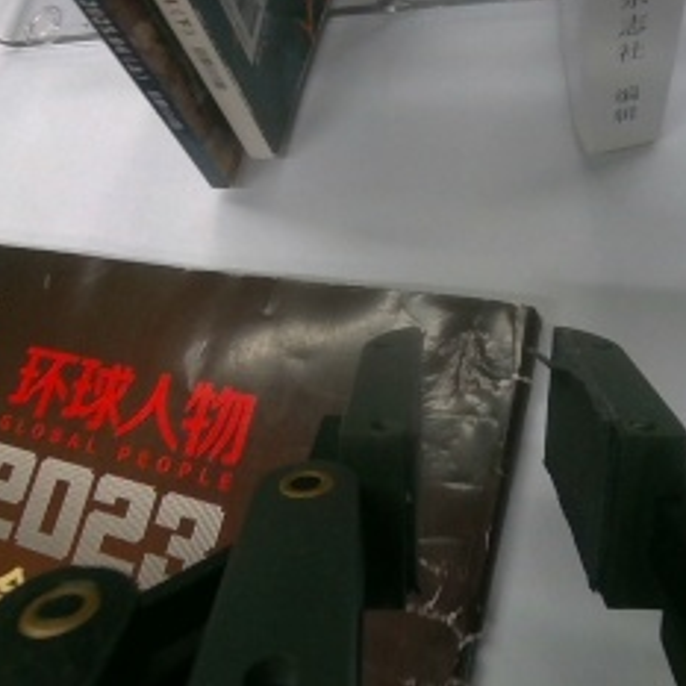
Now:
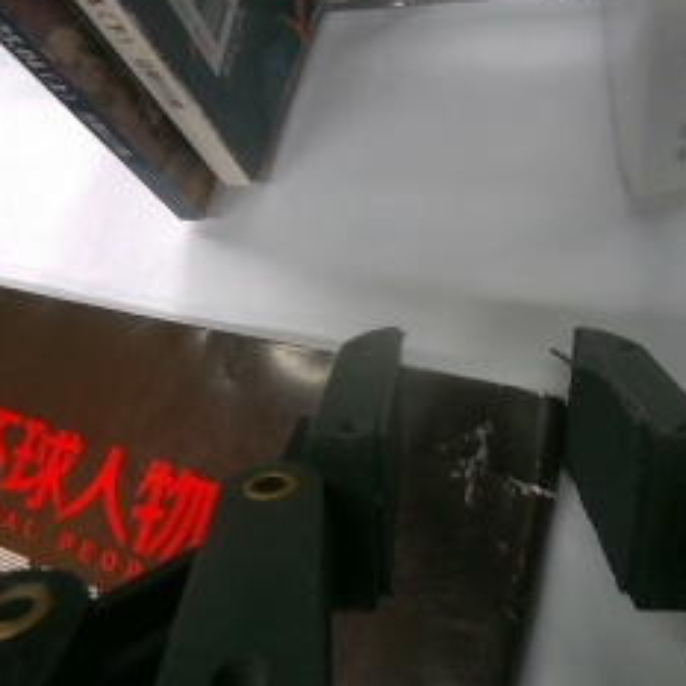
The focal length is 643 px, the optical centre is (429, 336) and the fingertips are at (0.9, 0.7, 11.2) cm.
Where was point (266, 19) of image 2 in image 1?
[285, 21]
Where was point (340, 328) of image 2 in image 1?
[352, 271]
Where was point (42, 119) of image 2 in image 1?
[79, 113]
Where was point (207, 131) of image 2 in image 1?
[243, 109]
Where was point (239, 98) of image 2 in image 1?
[266, 84]
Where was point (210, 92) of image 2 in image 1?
[247, 77]
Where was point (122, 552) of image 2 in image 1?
[175, 456]
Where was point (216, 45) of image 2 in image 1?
[250, 40]
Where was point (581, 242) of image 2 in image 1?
[544, 194]
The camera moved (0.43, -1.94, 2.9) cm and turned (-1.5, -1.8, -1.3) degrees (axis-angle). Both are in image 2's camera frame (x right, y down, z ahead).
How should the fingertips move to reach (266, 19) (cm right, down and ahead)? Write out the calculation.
Same point in image 1: (285, 21)
Lens distortion: small
Corrected for the turn = (285, 21) rotated by (1.5, 1.8, 1.3) degrees = (312, -1)
Shift in x = 312 − 266 = 46 px
Pixels from centre = 312 − 429 = -117 px
Depth = (focal length × move right − pixels from centre × move ahead) ÷ shift = (643 × 0.43 − (-117) × 2.9) ÷ 46 = (276.49 − (-339.3)) ÷ 46 = 615.79 ÷ 46 = 13.4 cm
Right of the camera = (x − centre x) × depth ÷ focal length = (266 − 429) × 13.4 ÷ 643 = -3.4 cm
Down from the camera = (y − centre y) × depth ÷ focal length = (19 − 336) × 13.4 ÷ 643 = -6.6 cm
Offset = (right, down, depth) − fingertips = (-3.4, -6.6, 13.4) − (0.9, 0.7, 11.2) = (-4.3, -7.3, 2.2) cm
Between the fingers? no
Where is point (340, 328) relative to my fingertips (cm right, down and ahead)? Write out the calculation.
Same point in image 1: (352, 271)
Lens distortion: small
Corrected for the turn = (352, 271) rotated by (1.5, 1.8, 1.3) degrees = (374, 253)
Shift in y = 253 − 328 = -75 px
Pixels from centre = 253 − 336 = -83 px
Depth = (focal length × move down − pixels from centre × move ahead) ÷ shift = (643 × (-1.94) − (-83) × 2.9) ÷ (-75) = (-1247.42 − (-240.7)) ÷ (-75) = -1006.72 ÷ (-75) = 13.4 cm
Right of the camera = (x − centre x) × depth ÷ focal length = (340 − 429) × 13.4 ÷ 643 = -1.9 cm
Down from the camera = (y − centre y) × depth ÷ focal length = (328 − 336) × 13.4 ÷ 643 = -0.2 cm
Offset = (right, down, depth) − fingertips = (-1.9, -0.2, 13.4) − (0.9, 0.7, 11.2) = (-2.8, -0.9, 2.2) cm
Between the fingers? no
